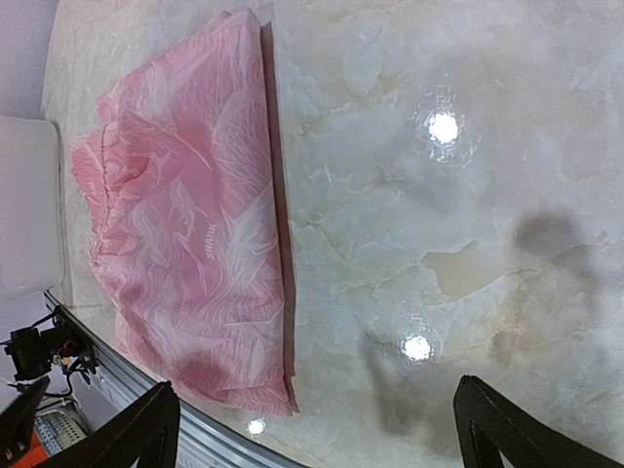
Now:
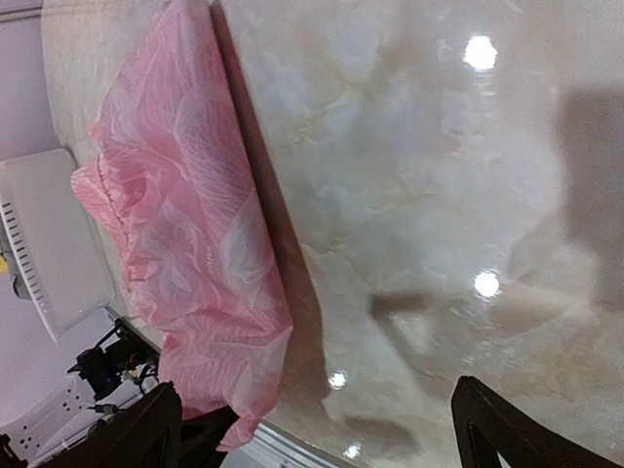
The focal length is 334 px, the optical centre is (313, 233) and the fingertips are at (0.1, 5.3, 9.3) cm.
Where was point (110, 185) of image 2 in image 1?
[110, 157]
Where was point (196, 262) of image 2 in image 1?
[186, 241]
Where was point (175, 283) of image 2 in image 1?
[154, 260]
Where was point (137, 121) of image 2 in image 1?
[175, 102]
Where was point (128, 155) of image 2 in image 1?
[142, 132]
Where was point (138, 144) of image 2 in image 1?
[161, 124]
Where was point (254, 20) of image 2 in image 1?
[288, 39]
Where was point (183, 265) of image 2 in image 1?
[167, 244]
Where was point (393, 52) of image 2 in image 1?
[389, 78]
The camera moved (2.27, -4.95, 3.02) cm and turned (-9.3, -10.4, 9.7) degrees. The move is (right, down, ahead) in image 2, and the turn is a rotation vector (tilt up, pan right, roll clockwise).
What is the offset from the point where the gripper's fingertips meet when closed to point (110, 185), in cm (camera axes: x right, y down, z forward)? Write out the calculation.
Same point in image 1: (110, 157)
Lens distortion: too large to triangulate
Estimated depth ~ 25.2 cm
Right of the camera ~ -17.7 cm
Down from the camera ~ -4.1 cm
Offset = (right, down, depth) - fingertips = (-17.7, -4.1, 25.2) - (0.1, 5.3, 9.3) = (-17.8, -9.4, 15.9) cm
Would closing now pinch that exact spot? no
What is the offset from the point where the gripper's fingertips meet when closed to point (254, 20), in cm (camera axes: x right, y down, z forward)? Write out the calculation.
Same point in image 1: (288, 39)
Lens distortion: large, but it has little effect on this depth
Without the rotation = (288, 39) rotated by (9.3, 10.4, -9.7) degrees = (308, -37)
Disparity in y = -37 - 20 = -57 px
Pixels from centre = -37 - 233 = -270 px
Depth = (focal length * move down - pixels from centre * move ahead) / disparity = (334 * (-4.95) - (-270) * 3.02) / (-57) = (-1653.3 - (-815.4)) / (-57) = -837.9 / (-57) = 14.7 cm
Right of the camera ~ -3.0 cm
Down from the camera ~ -11.0 cm
Offset = (right, down, depth) - fingertips = (-3.0, -11.0, 14.7) - (0.1, 5.3, 9.3) = (-3.1, -16.3, 5.4) cm
Would closing now pinch that exact spot? no
